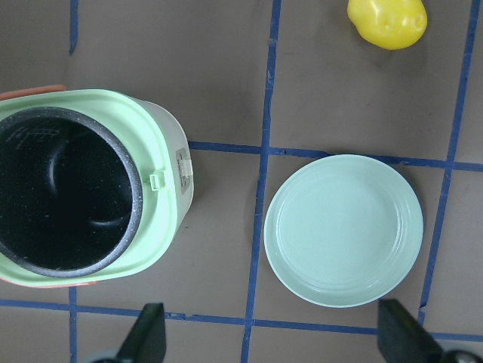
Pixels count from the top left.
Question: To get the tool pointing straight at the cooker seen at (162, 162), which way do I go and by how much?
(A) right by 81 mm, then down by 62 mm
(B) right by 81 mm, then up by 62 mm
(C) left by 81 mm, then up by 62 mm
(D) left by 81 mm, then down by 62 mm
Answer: C

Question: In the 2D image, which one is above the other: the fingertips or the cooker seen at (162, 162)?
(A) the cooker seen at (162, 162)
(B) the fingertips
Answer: A

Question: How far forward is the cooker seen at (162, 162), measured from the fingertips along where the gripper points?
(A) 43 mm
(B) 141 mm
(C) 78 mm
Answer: B

